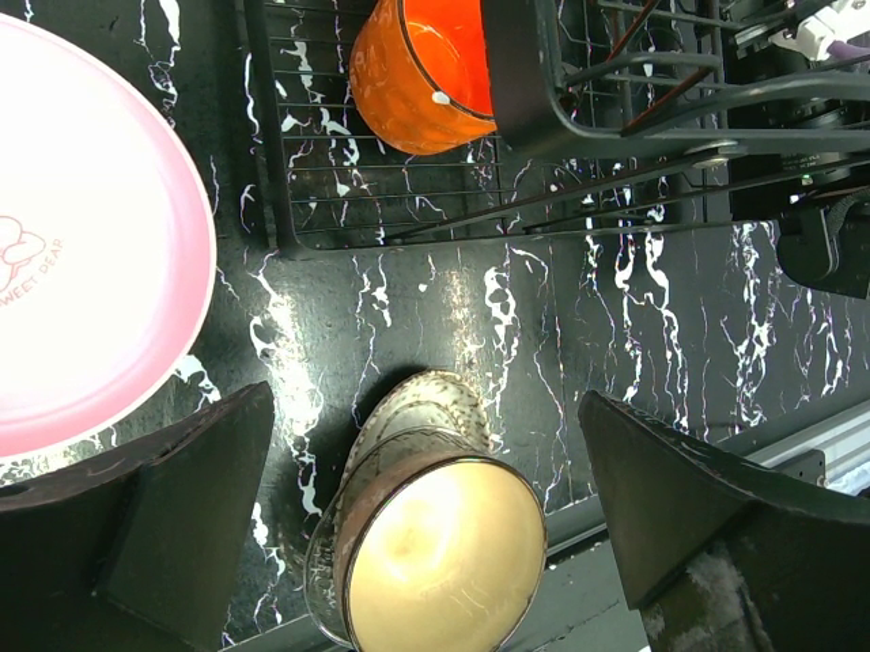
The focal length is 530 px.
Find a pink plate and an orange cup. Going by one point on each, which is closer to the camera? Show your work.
Pink plate: at (106, 230), depth: about 26.9 cm
Orange cup: at (418, 60), depth: about 23.4 cm
Compare the depths: 23.4 < 26.9
Closer: orange cup
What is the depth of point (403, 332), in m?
0.356
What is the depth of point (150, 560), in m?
0.083
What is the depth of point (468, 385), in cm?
35.9
